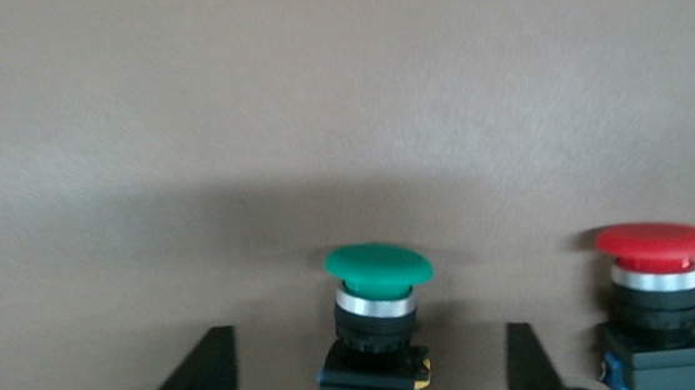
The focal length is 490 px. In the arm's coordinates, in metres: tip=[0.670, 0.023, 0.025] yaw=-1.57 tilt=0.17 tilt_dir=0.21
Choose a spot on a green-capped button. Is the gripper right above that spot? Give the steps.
Green-capped button: pixel (374, 340)
Spot straight below the gripper: (371, 335)
Gap right in the picture ~ 0.001 m
Gap up in the picture ~ -0.001 m
Picture right, in the arm's axes = (cos(yaw), sin(yaw)) = (cos(-1.57), sin(-1.57)) = (0.001, -1.000)
Picture up, in the arm's axes = (-sin(yaw), cos(yaw)) = (1.000, 0.001)
Move = gap right * picture right + gap up * picture up = 0.001 * (0.001, -1.000) + (-0.001) * (1.000, 0.001) = (-0.001, -0.001) m
New position = tip + move = (0.670, 0.023) + (-0.001, -0.001) = (0.669, 0.022) m
Distance to move = sqrt((-0.001)**2 + (-0.001)**2) = 0.001 m
Lined up (within 0.02 m)? 0.001 < 0.02, so yes
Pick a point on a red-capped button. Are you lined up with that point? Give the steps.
Red-capped button: pixel (656, 308)
Spot straight below the gripper: (371, 335)
Gap right in the picture ~ 0.096 m
Gap up in the picture ~ 0.009 m
Picture right, in the arm's axes = (cos(yaw), sin(yaw)) = (cos(-1.57), sin(-1.57)) = (0.001, -1.000)
Picture up, in the arm's axes = (-sin(yaw), cos(yaw)) = (1.000, 0.001)
Move = gap right * picture right + gap up * picture up = 0.096 * (0.001, -1.000) + 0.009 * (1.000, 0.001) = (0.009, -0.096) m
New position = tip + move = (0.670, 0.023) + (0.009, -0.096) = (0.679, -0.073) m
Distance to move = sqrt(0.009**2 + (-0.096)**2) = 0.096 m
Lined up (within 0.02 m)? 0.096 >= 0.02, so no
